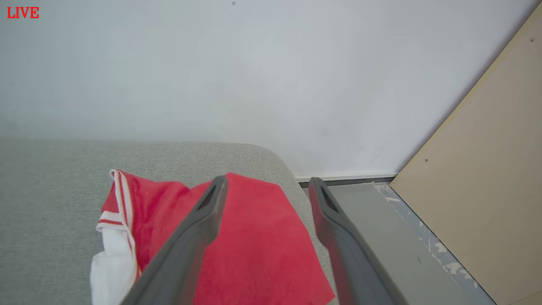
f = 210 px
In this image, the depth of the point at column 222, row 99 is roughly 483 mm.
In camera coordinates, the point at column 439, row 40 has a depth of 548 mm.
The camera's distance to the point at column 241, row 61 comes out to 440 mm.
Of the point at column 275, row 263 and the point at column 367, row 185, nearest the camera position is the point at column 275, row 263.
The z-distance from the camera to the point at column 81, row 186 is 242 mm.
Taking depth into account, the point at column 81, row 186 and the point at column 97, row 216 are 54 mm apart.
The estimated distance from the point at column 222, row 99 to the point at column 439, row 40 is 603 mm.
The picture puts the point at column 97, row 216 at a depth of 219 mm.
